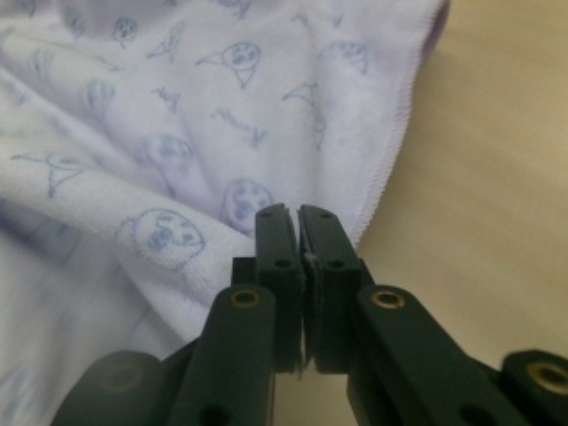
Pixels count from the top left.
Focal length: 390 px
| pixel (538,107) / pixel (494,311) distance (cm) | 10.9 |
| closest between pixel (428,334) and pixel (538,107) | pixel (428,334) |
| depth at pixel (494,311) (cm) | 14.8 |
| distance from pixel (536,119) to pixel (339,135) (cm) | 10.7 |
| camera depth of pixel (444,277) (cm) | 15.5 |
